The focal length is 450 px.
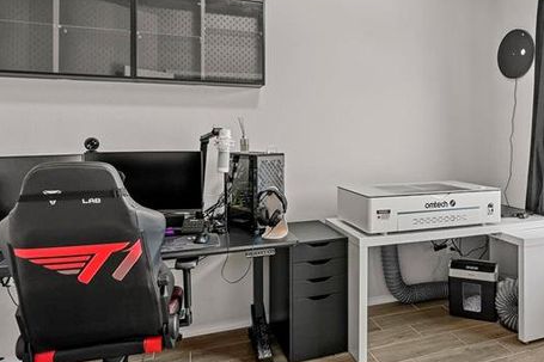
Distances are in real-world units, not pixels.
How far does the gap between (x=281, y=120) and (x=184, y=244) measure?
108cm

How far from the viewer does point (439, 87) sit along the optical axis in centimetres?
333

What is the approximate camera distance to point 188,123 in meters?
2.93

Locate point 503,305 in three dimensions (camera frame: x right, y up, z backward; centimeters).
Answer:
(154, -82, -283)

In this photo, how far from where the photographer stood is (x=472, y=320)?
295cm

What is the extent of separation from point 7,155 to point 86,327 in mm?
1230

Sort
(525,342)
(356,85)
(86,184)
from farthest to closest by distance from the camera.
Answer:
(356,85) > (525,342) > (86,184)

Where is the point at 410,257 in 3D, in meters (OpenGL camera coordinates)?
(1.08, -0.58, -3.39)

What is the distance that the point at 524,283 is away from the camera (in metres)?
2.51

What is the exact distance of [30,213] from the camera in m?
1.79

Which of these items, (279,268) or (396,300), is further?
(396,300)

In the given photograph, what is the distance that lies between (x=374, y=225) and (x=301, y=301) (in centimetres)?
57

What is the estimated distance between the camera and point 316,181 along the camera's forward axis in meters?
3.14

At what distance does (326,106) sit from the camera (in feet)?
10.2

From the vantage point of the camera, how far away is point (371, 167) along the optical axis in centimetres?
324

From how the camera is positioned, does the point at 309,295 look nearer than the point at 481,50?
Yes

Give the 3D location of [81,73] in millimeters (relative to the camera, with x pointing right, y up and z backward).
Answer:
(-954, 581, -2597)

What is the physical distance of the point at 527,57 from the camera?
2.93m

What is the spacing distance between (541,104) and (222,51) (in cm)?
213

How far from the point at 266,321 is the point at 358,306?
666 millimetres

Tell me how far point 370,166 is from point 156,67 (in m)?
1.55

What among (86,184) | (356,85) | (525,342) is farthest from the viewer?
(356,85)
